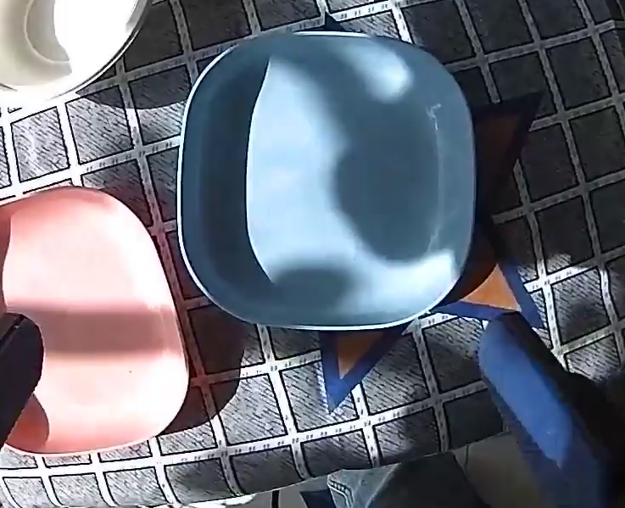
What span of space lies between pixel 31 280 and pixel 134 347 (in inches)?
2.57

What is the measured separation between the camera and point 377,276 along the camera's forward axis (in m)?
0.237

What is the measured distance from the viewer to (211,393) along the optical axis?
24.8cm

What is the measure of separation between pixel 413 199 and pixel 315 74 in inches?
2.86

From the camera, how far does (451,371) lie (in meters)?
0.244

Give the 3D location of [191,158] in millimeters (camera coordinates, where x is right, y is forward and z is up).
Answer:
(-53, 223, 42)

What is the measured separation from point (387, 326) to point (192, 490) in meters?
0.131

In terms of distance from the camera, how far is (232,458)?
9.81 inches

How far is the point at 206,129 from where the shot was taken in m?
0.224

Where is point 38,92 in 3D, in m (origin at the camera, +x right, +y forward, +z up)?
(-0.121, 0.200, 0.068)

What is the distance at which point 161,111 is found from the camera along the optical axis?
0.782 ft

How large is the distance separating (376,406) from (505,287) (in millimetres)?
83

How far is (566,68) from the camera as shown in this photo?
230 mm

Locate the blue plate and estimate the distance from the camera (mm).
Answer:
(328, 181), 236 mm

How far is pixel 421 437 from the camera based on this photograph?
0.247 m

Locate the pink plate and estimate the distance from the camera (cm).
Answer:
[69, 320], 24.5 cm
